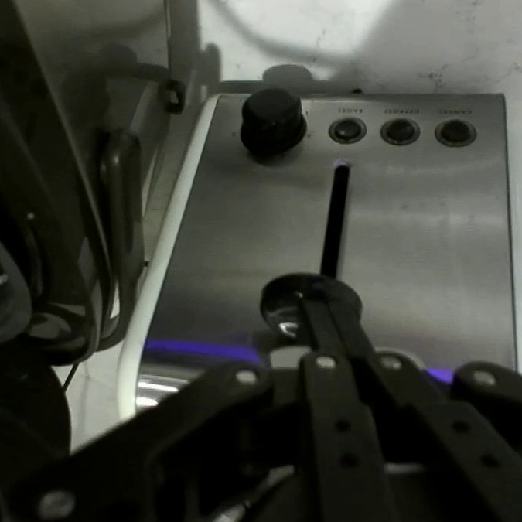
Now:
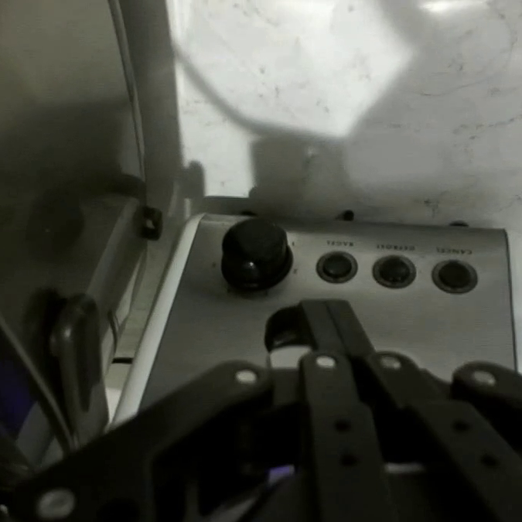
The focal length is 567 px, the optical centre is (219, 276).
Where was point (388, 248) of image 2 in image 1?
[395, 112]
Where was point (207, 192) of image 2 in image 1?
[223, 75]
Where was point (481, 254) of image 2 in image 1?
[480, 113]
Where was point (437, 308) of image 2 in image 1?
[438, 161]
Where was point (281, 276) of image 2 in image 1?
[296, 140]
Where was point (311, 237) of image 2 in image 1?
[323, 105]
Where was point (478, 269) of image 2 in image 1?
[477, 126]
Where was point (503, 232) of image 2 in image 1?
[501, 96]
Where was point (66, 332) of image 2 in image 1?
[115, 159]
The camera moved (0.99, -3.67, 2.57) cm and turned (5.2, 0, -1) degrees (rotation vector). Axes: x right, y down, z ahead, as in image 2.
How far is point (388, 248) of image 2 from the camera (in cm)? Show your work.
In image 1: (395, 112)
Lens distortion: small
With the camera's turn undone = (395, 112) rotated by (-5.2, 0, 1) degrees = (394, 169)
Parallax in y = 169 - 248 = -79 px
Pixels from centre = 169 - 276 = -107 px
Depth = (focal length * move down - pixels from centre * move ahead) / parallax = (567 * (-3.67) - (-107) * 2.57) / (-79) = (-2080.89 - (-274.99)) / (-79) = -1805.9 / (-79) = 22.9 cm
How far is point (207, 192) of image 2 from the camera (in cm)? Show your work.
In image 1: (223, 75)
Lens distortion: small
With the camera's turn undone = (223, 75) rotated by (-5.2, 0, 1) degrees = (226, 131)
Parallax in y = 131 - 192 = -61 px
Pixels from centre = 131 - 276 = -145 px
Depth = (focal length * move down - pixels from centre * move ahead) / parallax = (567 * (-3.67) - (-145) * 2.57) / (-61) = (-2080.89 - (-372.65)) / (-61) = -1708.24 / (-61) = 28.0 cm
